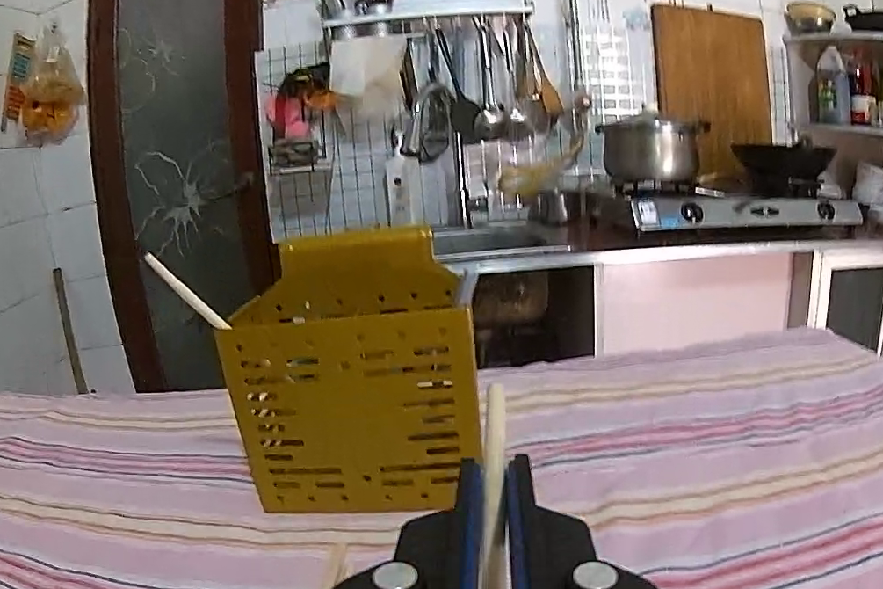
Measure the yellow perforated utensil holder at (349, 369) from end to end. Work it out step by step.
Physical size ≈ 18.4 cm
Edges: (336, 234), (357, 511)
Apparent size = √((357 - 336)² + (511 - 234)²) = 278 px
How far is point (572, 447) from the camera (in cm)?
38.3
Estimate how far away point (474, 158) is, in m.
1.456
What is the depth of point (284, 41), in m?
1.366
